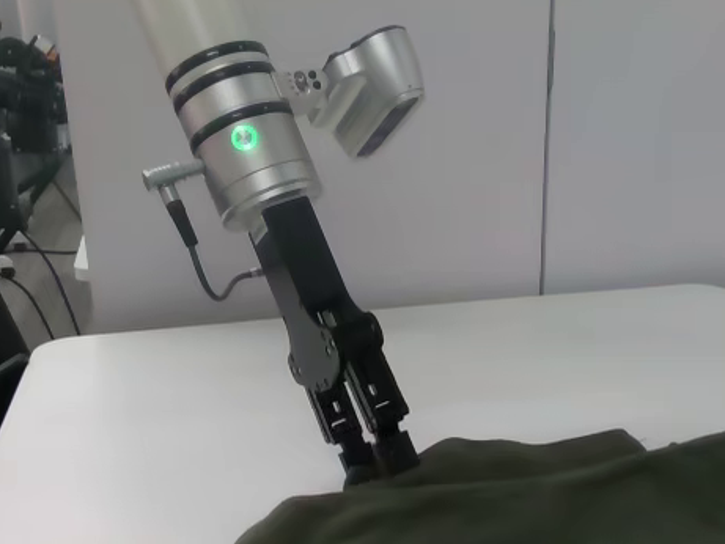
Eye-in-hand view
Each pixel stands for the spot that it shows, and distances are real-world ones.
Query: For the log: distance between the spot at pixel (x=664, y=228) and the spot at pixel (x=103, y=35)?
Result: roughly 0.509 metres
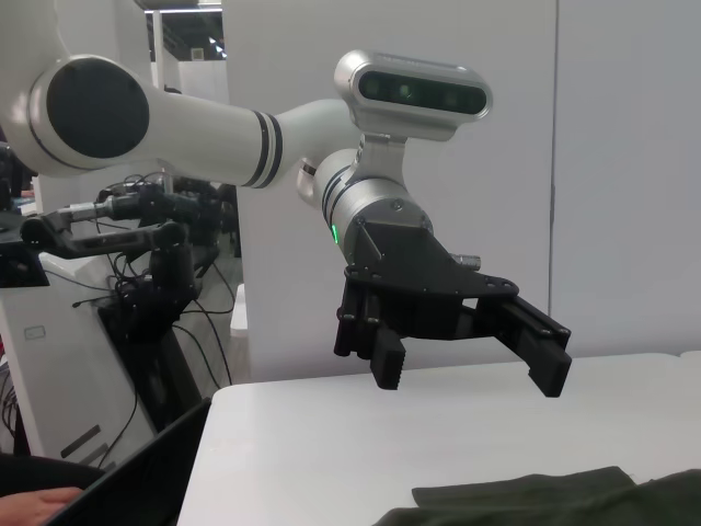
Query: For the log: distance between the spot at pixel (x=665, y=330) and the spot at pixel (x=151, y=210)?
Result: roughly 1.096 metres
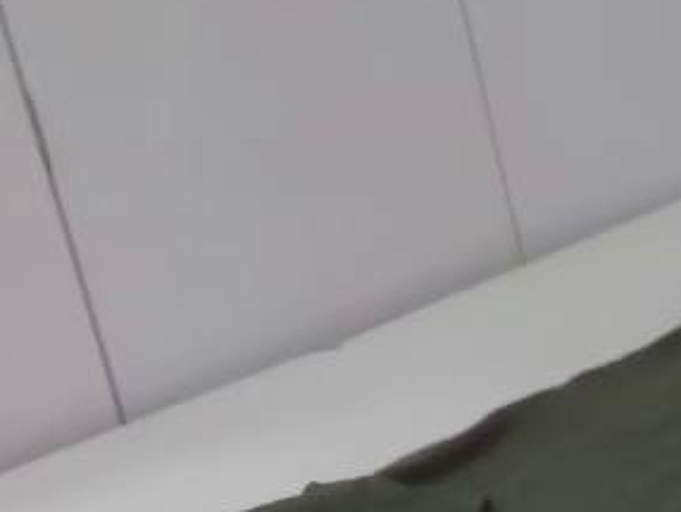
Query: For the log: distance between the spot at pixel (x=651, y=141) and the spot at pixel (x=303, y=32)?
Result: roughly 0.371 metres
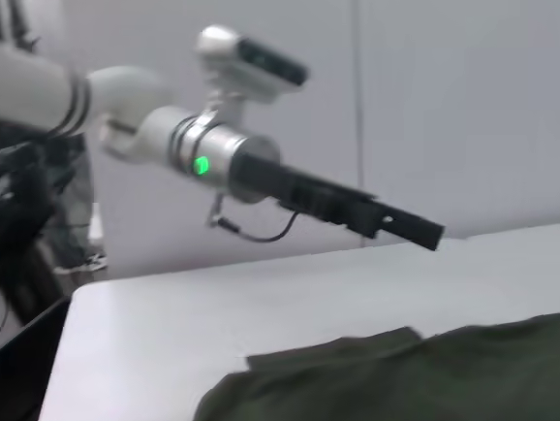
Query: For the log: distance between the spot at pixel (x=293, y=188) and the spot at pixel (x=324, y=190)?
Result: roughly 0.025 metres
